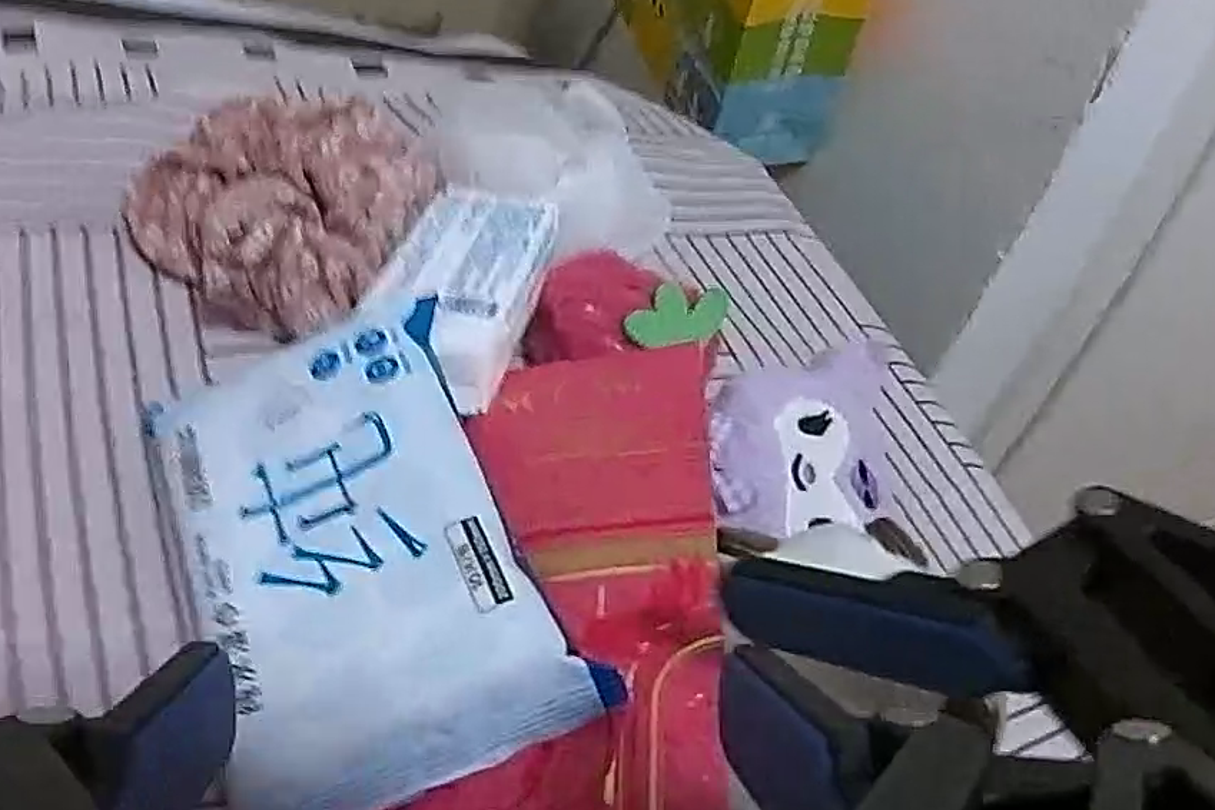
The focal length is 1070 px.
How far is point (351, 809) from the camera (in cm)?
20.5
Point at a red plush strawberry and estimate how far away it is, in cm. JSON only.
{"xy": [601, 298], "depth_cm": 31.3}
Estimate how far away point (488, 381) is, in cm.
29.2
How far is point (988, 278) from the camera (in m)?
0.66
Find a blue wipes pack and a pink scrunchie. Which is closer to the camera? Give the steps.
Blue wipes pack: pixel (358, 563), depth ≈ 22.6 cm
Pink scrunchie: pixel (279, 205), depth ≈ 30.5 cm
Depths: 22.6 < 30.5
Answer: blue wipes pack
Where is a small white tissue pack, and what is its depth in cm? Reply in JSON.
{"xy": [480, 276], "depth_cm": 31.1}
